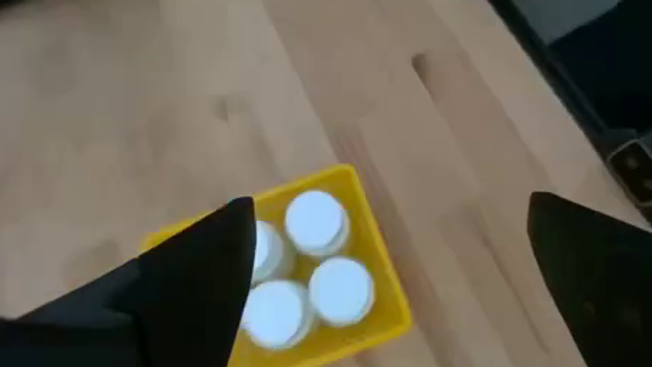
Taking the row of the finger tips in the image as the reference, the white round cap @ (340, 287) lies below it.
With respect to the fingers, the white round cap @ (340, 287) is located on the left.
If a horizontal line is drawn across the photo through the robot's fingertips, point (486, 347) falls below it.
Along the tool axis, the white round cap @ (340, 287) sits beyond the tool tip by 5.1 inches.
